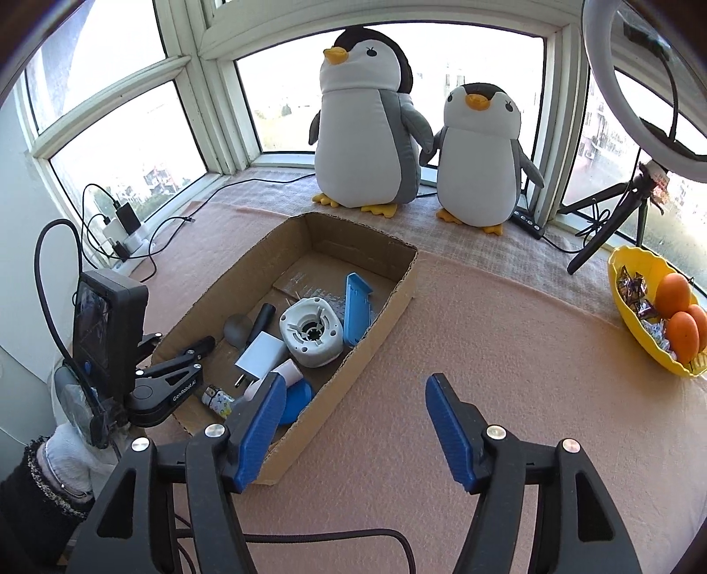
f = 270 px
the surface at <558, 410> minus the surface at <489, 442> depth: 13.2 cm
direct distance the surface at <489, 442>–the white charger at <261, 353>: 22.2 cm
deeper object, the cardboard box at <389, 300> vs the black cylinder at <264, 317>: The black cylinder
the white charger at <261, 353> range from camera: 24.7 cm
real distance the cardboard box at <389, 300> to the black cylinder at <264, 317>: 14.5 cm
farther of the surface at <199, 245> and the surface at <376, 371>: The surface at <199, 245>
